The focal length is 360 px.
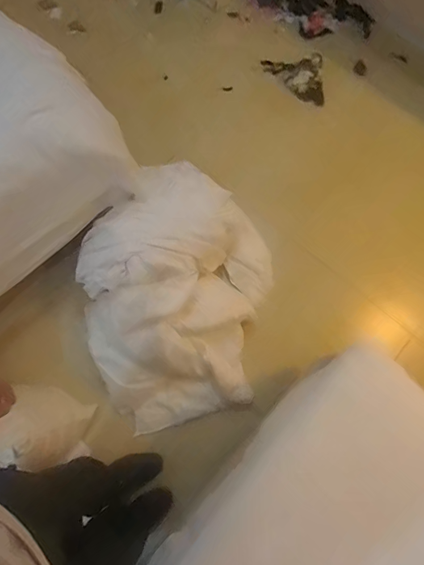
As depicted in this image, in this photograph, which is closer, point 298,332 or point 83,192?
point 83,192

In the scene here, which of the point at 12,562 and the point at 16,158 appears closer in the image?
the point at 12,562

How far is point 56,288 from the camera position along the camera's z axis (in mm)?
1235

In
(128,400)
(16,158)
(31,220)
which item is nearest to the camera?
(16,158)

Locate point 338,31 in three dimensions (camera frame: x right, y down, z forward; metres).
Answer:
(0.567, -1.121, 1.614)

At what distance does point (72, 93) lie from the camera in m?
0.90

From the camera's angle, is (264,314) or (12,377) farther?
(264,314)

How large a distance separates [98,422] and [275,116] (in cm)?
141.1

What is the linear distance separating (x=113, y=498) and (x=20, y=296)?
0.70m

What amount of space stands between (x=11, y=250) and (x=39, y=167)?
0.27m

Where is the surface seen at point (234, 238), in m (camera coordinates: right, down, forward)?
(0.080, -0.153, 1.251)

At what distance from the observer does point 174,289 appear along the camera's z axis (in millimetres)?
1123

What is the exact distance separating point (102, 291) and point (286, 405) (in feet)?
2.16

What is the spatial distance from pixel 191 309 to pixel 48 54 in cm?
74.2

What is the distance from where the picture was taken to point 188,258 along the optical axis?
1.11 m

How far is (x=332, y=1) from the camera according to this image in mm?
1615

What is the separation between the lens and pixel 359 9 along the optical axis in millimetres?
1605

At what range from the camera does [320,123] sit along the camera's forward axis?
1.55 m

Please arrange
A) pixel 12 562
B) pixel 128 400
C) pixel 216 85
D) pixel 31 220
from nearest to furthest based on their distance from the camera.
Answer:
pixel 12 562, pixel 31 220, pixel 128 400, pixel 216 85

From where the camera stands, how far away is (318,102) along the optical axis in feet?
5.10

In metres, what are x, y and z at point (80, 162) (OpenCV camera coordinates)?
(-0.376, -0.342, 1.045)

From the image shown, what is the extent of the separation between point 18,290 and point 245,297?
2.521 ft

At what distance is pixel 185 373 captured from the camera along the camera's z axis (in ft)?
3.71
